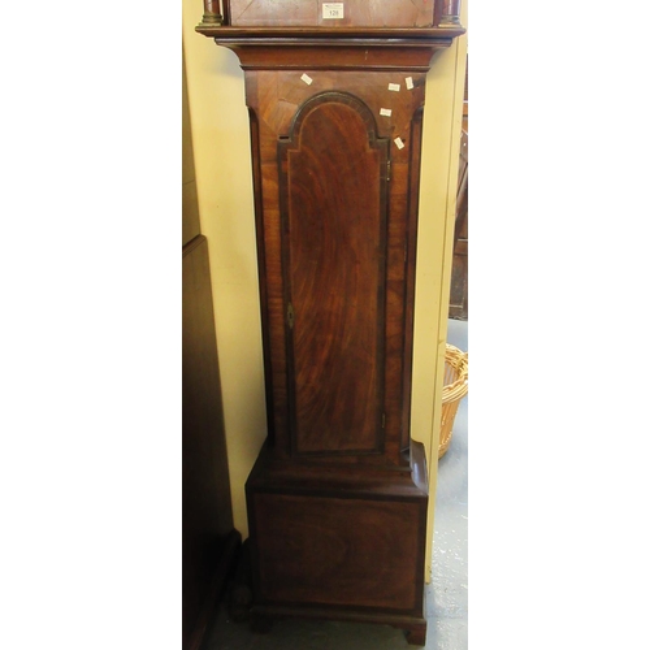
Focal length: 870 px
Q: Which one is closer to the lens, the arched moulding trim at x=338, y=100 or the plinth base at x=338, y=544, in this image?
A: The arched moulding trim is nearer the lens.
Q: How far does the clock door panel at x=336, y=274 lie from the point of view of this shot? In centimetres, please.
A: I'd estimate 236.1 cm.
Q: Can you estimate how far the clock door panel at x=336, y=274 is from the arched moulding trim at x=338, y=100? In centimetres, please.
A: Roughly 46.0 cm.
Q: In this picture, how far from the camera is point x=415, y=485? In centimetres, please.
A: 255.4 cm, roughly.
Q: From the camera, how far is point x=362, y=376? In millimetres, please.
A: About 2467 mm.
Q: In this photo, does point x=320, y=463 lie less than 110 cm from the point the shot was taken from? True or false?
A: false
